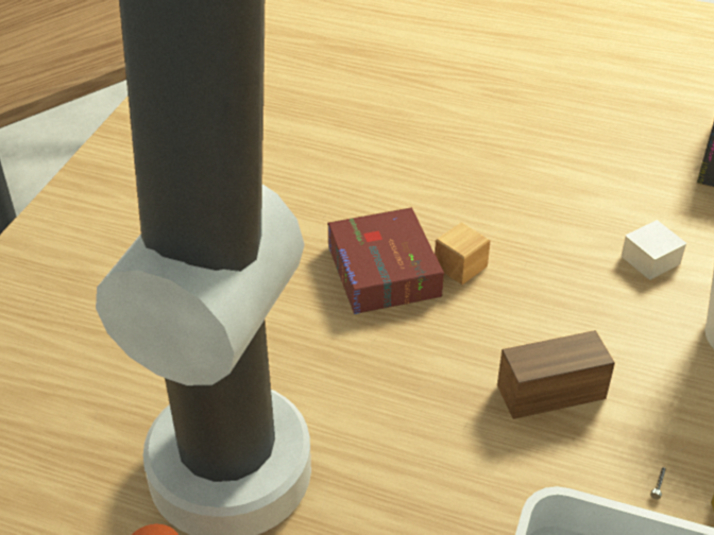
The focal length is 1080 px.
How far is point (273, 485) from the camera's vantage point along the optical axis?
67.2 cm

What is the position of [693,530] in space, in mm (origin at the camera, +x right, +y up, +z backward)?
(201, -157, -645)

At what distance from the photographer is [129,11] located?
1.485ft

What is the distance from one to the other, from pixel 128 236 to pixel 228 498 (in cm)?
30.5

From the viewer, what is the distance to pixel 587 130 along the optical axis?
3.281 ft

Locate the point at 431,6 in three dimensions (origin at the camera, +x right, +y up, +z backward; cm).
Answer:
(8.1, 28.1, -116.2)

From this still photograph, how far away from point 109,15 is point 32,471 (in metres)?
0.87

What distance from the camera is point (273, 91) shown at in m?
1.05

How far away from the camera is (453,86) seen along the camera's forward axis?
1.05 m

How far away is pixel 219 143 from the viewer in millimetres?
492

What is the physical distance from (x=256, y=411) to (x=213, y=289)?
0.13 metres

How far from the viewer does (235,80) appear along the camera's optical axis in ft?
1.55

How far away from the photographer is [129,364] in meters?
0.79

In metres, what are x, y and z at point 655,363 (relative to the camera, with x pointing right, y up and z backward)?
(0.218, -0.070, -0.792)

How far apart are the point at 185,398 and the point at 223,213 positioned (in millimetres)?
147

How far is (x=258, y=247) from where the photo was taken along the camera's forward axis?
1.873ft

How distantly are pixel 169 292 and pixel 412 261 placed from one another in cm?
32.2

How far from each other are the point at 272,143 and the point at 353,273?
0.21 metres
